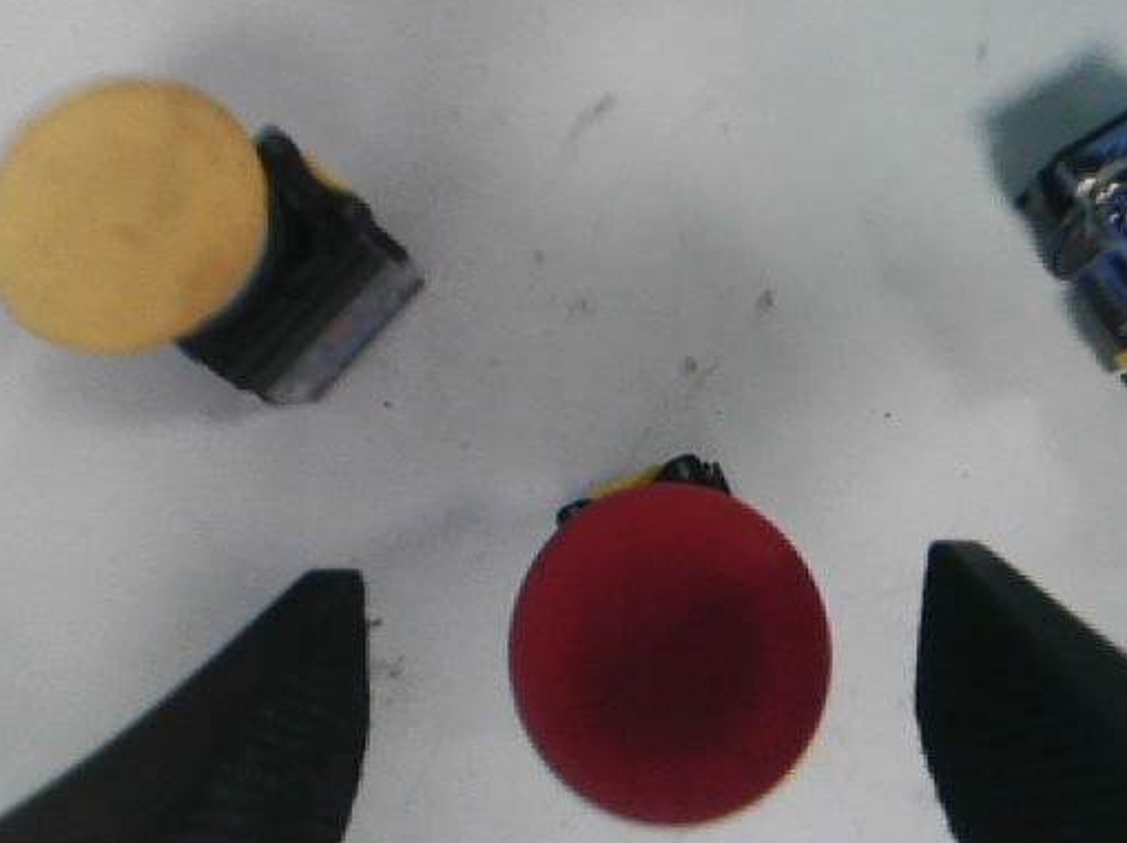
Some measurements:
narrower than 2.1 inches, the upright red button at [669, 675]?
yes
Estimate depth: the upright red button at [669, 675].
about 13 centimetres
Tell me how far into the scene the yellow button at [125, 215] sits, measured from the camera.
about 14 centimetres
